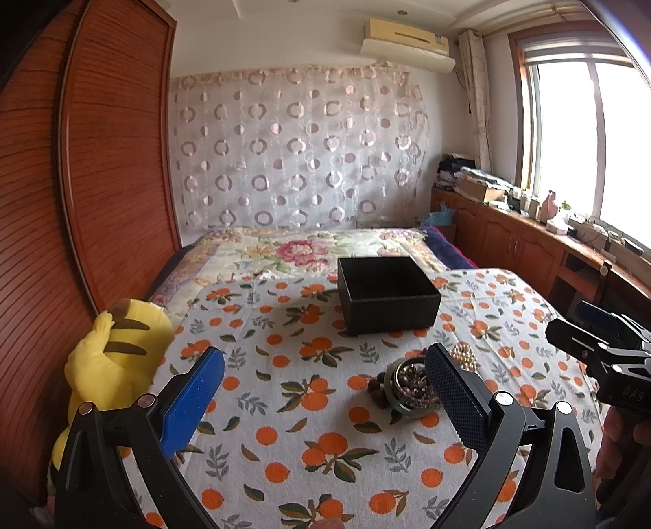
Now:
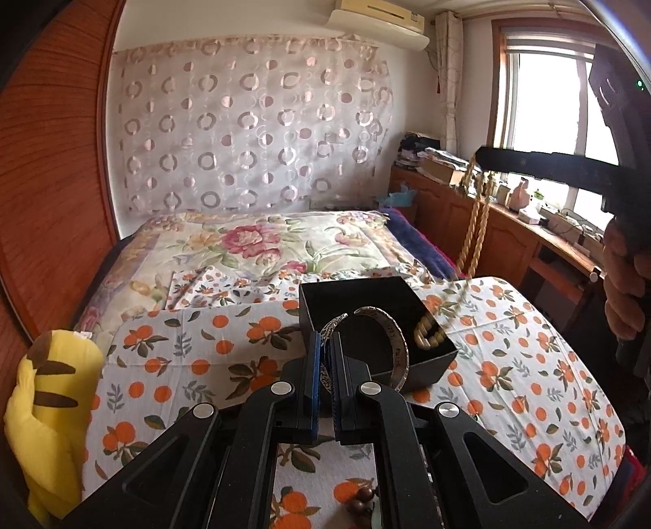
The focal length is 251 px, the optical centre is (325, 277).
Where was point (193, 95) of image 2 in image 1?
[245, 121]
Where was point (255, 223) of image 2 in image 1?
[306, 238]
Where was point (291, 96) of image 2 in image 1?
[334, 123]
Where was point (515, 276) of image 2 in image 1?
[544, 287]
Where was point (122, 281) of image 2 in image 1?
[188, 277]
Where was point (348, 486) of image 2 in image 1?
[358, 379]
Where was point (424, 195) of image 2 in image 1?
[462, 215]
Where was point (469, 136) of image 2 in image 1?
[501, 154]
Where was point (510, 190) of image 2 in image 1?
[539, 204]
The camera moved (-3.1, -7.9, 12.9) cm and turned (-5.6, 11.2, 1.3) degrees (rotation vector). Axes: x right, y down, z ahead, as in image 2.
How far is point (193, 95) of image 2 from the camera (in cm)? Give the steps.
Match in image 1: (245, 121)
Lens distortion: too large to triangulate
Depth by eye: about 129.7 cm
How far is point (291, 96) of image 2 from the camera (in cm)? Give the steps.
Match in image 1: (334, 123)
Lens distortion: too large to triangulate
Depth by eye: about 153.9 cm
